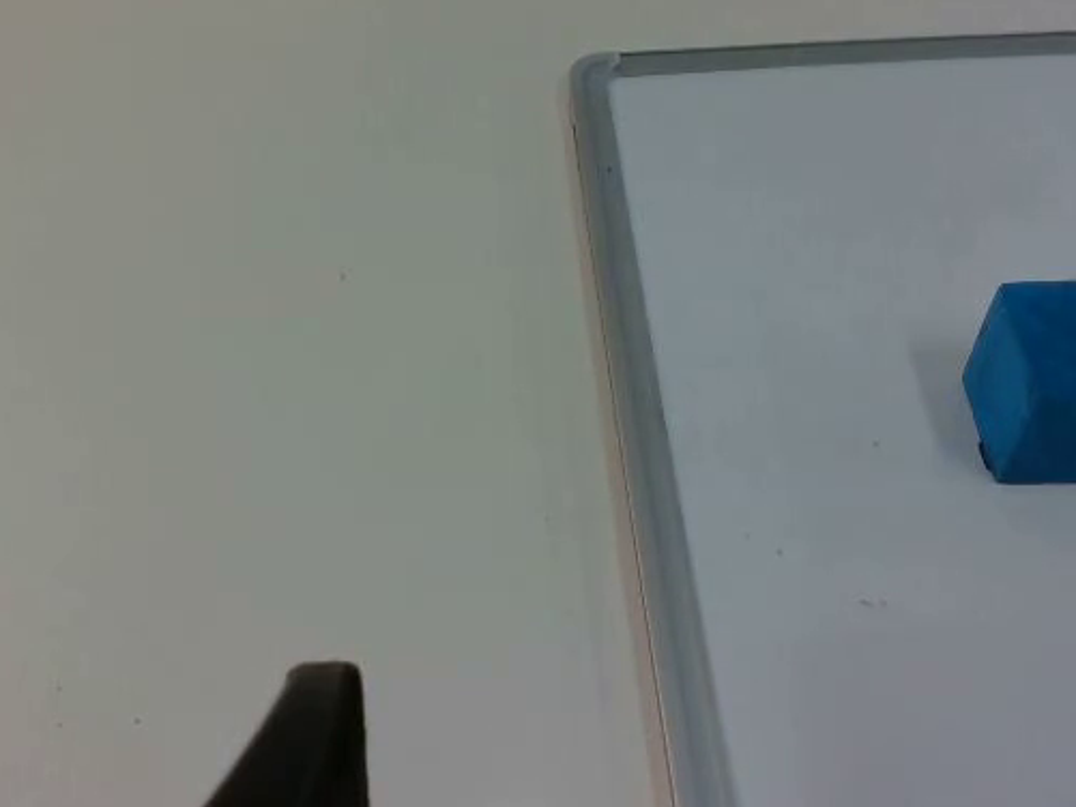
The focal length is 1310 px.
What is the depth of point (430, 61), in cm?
62.0
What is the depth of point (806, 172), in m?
0.558
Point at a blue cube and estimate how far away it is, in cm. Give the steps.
Location: (1021, 383)
Endpoints: (1019, 282), (1019, 483)
Size in the image = 483 - 282 = 201 px
Physical size ~ 6.7 cm
Distance = focal length * physical size / size in the image = 1310 * 6.7 / 201 = 43.7 cm
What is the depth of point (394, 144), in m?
0.581
